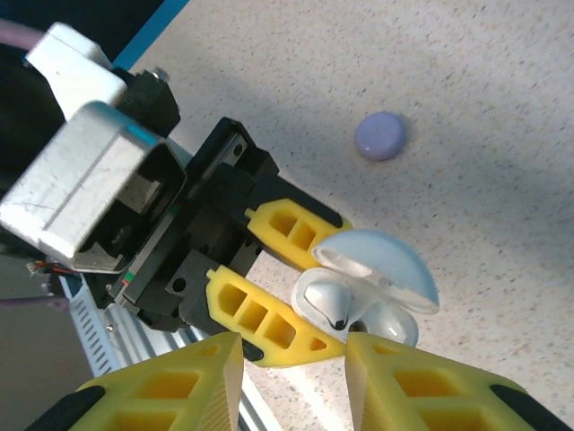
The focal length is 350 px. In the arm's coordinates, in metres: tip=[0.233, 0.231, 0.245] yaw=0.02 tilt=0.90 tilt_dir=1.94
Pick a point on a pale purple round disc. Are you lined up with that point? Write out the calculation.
Pale purple round disc: at (381, 134)
Spot straight below the gripper: (339, 350)
Error right in the picture ≈ 0.006 m
Error up in the picture ≈ 0.198 m
Picture right, in the arm's axes = (cos(yaw), sin(yaw)) = (cos(0.02), sin(0.02)) = (1.000, 0.020)
Picture up, in the arm's axes = (-sin(yaw), cos(yaw)) = (-0.020, 1.000)
Move = error right * picture right + error up * picture up = 0.006 * (1.000, 0.020) + 0.198 * (-0.020, 1.000) = (0.002, 0.198) m
Goal = tip + move = (0.233, 0.231) + (0.002, 0.198) = (0.235, 0.429) m
Length of the move = sqrt(0.002^2 + 0.198^2) = 0.198 m
Lined up (within 0.02 m)? 0.198 >= 0.02, so no
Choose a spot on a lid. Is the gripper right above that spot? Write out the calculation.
Lid: at (371, 256)
Spot straight below the gripper: (339, 350)
Error right in the picture ≈ 0.018 m
Error up in the picture ≈ 0.030 m
Picture right, in the arm's axes = (cos(yaw), sin(yaw)) = (cos(0.02), sin(0.02)) = (1.000, 0.020)
Picture up, in the arm's axes = (-sin(yaw), cos(yaw)) = (-0.020, 1.000)
Move = error right * picture right + error up * picture up = 0.018 * (1.000, 0.020) + 0.030 * (-0.020, 1.000) = (0.017, 0.030) m
Goal = tip + move = (0.233, 0.231) + (0.017, 0.030) = (0.250, 0.261) m
Length of the move = sqrt(0.017^2 + 0.030^2) = 0.034 m
Lined up (within 0.02 m)? 0.034 >= 0.02, so no
